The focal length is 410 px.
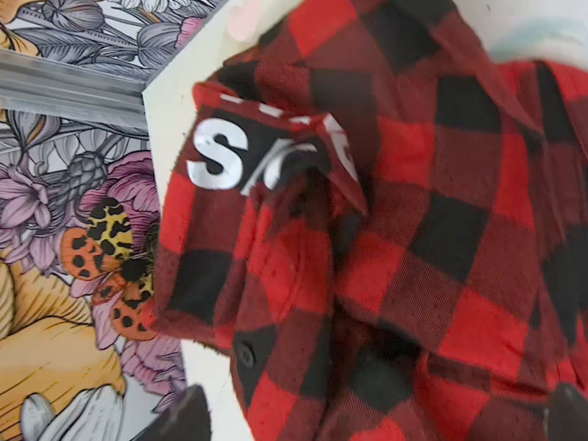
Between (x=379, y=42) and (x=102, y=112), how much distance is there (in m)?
0.429

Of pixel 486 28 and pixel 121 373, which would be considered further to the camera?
pixel 121 373

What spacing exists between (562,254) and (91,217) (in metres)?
0.477

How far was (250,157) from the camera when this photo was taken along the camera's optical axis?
0.223 meters

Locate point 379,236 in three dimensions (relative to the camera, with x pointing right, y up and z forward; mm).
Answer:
(50, -8, 235)

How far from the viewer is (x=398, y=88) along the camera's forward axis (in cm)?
21.2

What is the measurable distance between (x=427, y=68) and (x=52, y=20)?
403mm

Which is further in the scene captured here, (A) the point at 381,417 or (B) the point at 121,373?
(B) the point at 121,373

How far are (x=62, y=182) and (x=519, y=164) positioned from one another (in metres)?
0.474

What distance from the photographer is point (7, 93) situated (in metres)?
0.480

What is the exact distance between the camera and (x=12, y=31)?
455 mm

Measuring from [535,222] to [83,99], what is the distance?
50.8 centimetres

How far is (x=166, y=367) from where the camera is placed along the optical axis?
515 mm

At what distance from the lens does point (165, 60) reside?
52.4cm

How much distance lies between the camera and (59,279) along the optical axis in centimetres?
47.7

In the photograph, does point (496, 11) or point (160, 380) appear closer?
point (496, 11)

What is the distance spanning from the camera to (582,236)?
0.172m

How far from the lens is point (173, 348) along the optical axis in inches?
20.71

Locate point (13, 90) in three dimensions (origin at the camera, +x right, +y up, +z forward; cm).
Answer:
(-27.5, 12.7, 48.2)

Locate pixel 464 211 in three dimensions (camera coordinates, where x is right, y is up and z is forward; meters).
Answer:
(0.090, 0.004, 0.206)

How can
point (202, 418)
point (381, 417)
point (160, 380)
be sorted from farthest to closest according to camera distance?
point (160, 380) → point (381, 417) → point (202, 418)

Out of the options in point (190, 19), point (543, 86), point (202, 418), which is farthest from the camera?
point (190, 19)

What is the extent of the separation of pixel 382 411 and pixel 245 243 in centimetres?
10.4
